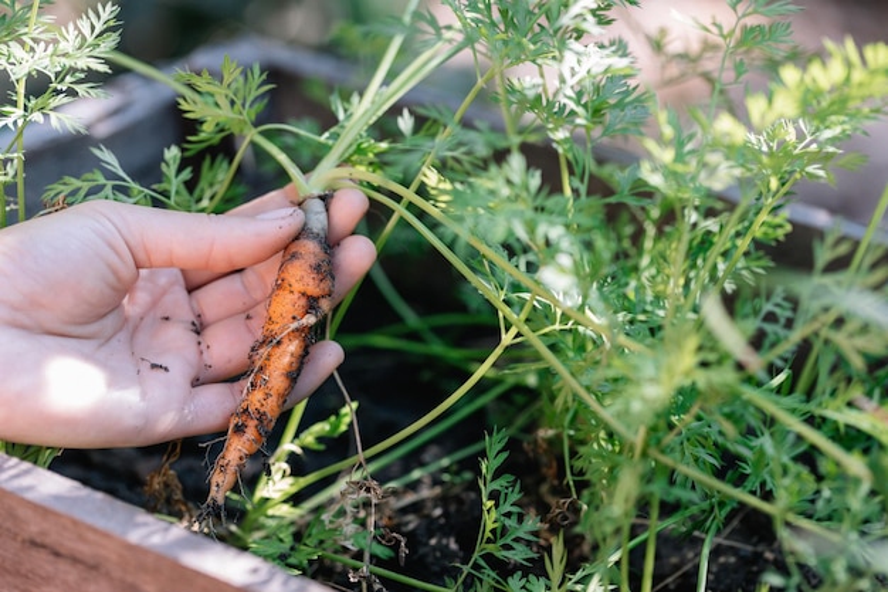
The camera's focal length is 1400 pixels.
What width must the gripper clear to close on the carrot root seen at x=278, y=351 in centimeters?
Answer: 1.5 cm
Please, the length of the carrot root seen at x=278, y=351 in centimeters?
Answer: I'd say 10.0 cm.
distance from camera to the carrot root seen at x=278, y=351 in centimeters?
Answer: Maybe 41.8 cm.
